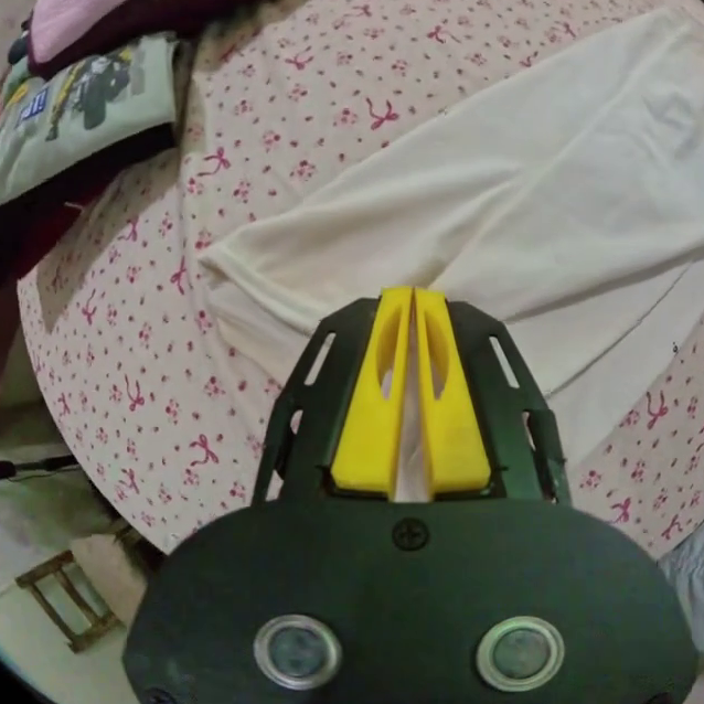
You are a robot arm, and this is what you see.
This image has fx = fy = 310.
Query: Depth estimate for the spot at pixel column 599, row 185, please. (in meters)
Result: It's about 0.152 m away.
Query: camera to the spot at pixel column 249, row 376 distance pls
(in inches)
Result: 8.5 in.
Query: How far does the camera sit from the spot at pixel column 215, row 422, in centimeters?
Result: 22.5 cm.
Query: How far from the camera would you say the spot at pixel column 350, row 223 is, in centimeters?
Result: Roughly 18.6 cm from the viewpoint.
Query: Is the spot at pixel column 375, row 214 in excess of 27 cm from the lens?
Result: no
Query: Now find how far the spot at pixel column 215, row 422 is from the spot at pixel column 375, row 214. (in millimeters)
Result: roughly 187 mm
